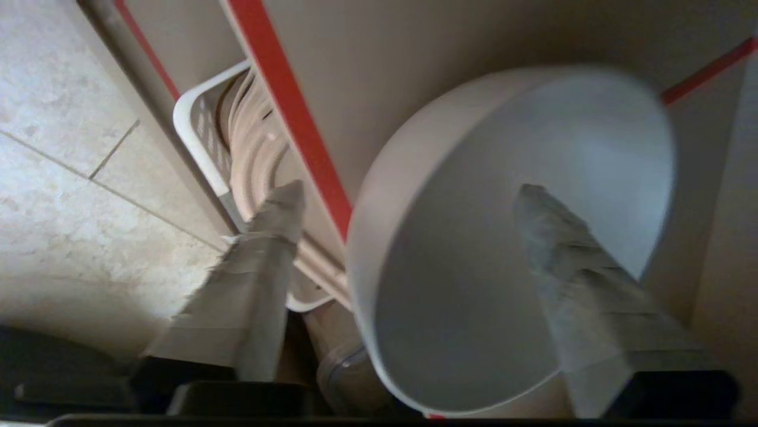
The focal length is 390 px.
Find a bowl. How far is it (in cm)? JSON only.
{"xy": [509, 249], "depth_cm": 15.9}
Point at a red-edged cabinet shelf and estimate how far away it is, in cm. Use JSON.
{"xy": [284, 101], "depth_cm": 12.8}
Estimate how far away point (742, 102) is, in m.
0.243
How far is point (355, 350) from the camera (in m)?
0.484
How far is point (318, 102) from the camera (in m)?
0.131
